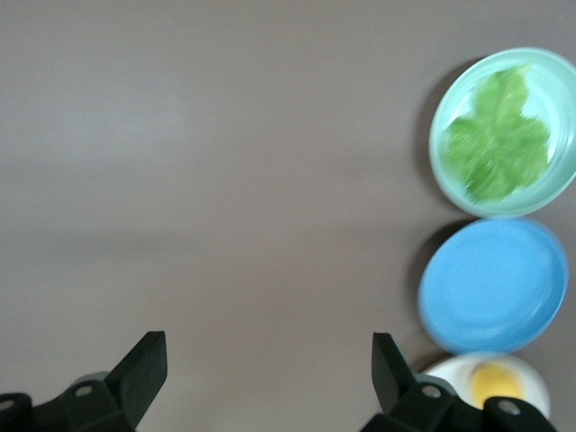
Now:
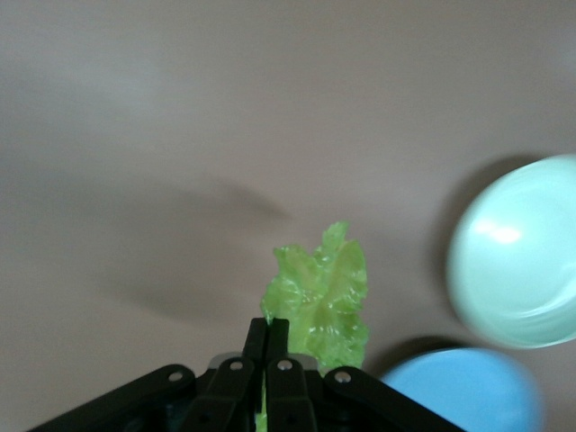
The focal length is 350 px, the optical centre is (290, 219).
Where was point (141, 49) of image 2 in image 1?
[166, 91]
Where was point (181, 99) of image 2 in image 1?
[204, 114]
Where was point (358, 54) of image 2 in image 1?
[314, 28]
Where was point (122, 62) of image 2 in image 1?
[157, 105]
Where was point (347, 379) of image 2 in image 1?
on the gripper
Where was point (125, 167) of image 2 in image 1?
[185, 176]
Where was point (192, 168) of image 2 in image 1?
[229, 159]
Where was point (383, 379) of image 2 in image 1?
[425, 263]
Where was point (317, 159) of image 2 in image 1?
[313, 118]
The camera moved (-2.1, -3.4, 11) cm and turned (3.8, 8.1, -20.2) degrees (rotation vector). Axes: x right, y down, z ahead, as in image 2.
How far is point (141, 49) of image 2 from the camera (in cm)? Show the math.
Match in image 1: (166, 91)
Lens distortion: small
Corrected for the turn = (166, 91) rotated by (-3.8, -8.1, 20.2) degrees = (163, 66)
Disparity in x = 163 - 141 = 22 px
Pixels from centre = 163 - 290 = -127 px
Depth = (focal length * move right - pixels from centre * move ahead) / disparity = (350 * (-2.1) - (-127) * 11) / 22 = (-735 - (-1397)) / 22 = 662 / 22 = 30.1 cm
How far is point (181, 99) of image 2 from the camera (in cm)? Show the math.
Match in image 1: (204, 114)
Lens distortion: small
Corrected for the turn = (204, 114) rotated by (-3.8, -8.1, 20.2) degrees = (192, 103)
Disparity in x = 192 - 181 = 11 px
Pixels from centre = 192 - 290 = -98 px
Depth = (focal length * move right - pixels from centre * move ahead) / disparity = (350 * (-2.1) - (-98) * 11) / 11 = (-735 - (-1078)) / 11 = 343 / 11 = 31.2 cm
